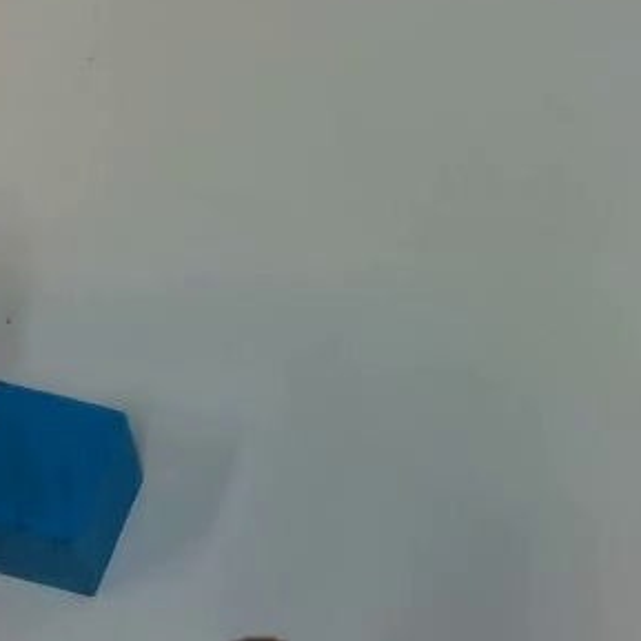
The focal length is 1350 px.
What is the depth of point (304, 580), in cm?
47.0
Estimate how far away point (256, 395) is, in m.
0.508
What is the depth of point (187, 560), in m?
0.473
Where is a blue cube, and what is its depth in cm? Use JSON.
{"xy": [36, 484], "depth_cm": 43.4}
